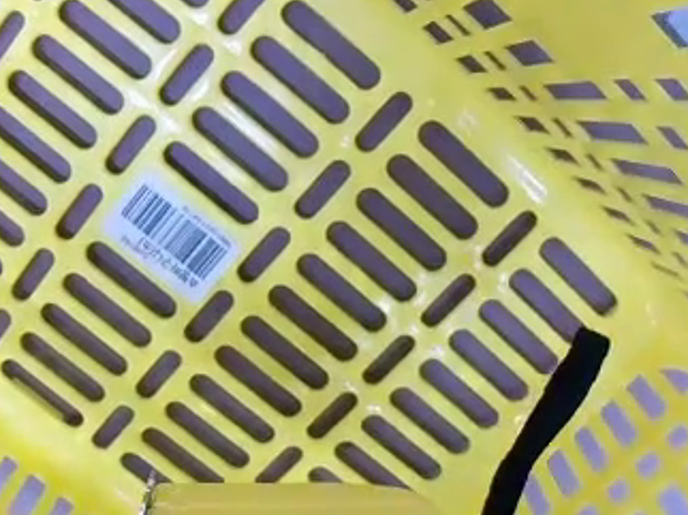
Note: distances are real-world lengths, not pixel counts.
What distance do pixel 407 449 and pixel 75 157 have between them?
14.7 cm

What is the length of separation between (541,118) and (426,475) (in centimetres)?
13.4

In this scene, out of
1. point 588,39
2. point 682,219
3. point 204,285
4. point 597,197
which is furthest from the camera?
point 204,285

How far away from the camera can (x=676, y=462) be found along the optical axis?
0.20m

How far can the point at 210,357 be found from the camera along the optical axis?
25.0cm

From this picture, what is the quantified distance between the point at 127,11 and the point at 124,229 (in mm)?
68

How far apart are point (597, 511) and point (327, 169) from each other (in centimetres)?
13.1

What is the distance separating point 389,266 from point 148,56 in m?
0.10

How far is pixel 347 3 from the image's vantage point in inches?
8.57

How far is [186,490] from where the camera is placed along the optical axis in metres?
0.13

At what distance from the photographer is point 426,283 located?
0.24m

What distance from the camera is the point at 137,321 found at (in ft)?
0.82

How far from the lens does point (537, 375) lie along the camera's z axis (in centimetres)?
25.4

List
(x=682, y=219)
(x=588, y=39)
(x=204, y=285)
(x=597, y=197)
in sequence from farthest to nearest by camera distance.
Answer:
(x=204, y=285), (x=597, y=197), (x=682, y=219), (x=588, y=39)

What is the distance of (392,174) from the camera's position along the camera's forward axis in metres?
0.23

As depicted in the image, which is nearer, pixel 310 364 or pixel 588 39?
pixel 588 39

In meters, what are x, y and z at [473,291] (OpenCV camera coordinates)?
(0.041, 0.010, 0.245)

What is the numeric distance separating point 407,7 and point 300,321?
0.345 feet

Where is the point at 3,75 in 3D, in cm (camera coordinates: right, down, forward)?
(-10.5, -5.9, 22.2)

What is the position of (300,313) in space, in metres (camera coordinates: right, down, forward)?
(-0.014, 0.018, 0.247)

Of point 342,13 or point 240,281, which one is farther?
point 240,281

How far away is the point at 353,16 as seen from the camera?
0.720 feet

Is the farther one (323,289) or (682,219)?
(323,289)
